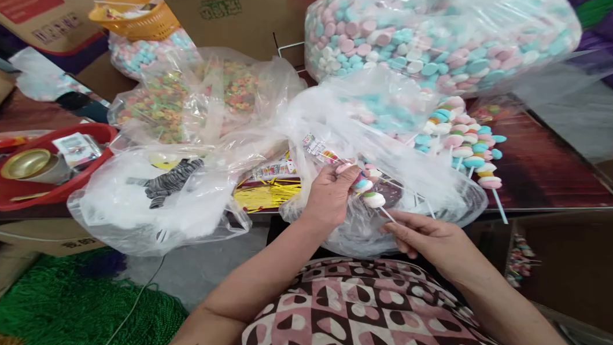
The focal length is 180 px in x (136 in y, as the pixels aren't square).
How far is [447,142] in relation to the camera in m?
0.34

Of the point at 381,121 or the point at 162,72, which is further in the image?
the point at 162,72

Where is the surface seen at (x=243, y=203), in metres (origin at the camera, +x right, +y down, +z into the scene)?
(-0.127, 0.081, 0.356)

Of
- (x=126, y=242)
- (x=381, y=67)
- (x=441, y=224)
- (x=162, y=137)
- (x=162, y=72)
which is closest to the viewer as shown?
(x=441, y=224)

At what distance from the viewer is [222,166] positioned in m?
0.34

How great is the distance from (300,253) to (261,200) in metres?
0.15

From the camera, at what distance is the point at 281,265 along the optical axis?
0.24m

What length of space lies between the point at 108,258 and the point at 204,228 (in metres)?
1.22

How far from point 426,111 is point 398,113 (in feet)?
0.22

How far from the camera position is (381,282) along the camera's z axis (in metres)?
0.25

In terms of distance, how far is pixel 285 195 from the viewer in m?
0.37

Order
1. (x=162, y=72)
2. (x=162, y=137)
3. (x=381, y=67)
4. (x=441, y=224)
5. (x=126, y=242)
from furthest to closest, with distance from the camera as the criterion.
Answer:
(x=162, y=72), (x=162, y=137), (x=381, y=67), (x=126, y=242), (x=441, y=224)

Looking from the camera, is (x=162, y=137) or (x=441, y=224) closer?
(x=441, y=224)

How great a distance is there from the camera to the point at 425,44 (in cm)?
33.2

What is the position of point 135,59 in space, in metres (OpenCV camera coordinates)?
(-0.500, -0.435, 0.494)

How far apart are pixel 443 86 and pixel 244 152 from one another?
0.44m

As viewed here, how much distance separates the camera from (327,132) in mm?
339

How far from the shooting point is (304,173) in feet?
1.11

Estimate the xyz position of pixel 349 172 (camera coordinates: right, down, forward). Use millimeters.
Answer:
(61, 0, 264)

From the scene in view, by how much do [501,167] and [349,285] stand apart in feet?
1.30

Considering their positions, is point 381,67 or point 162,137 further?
point 162,137

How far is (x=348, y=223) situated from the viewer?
12.21 inches

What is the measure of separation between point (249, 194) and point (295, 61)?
584 millimetres
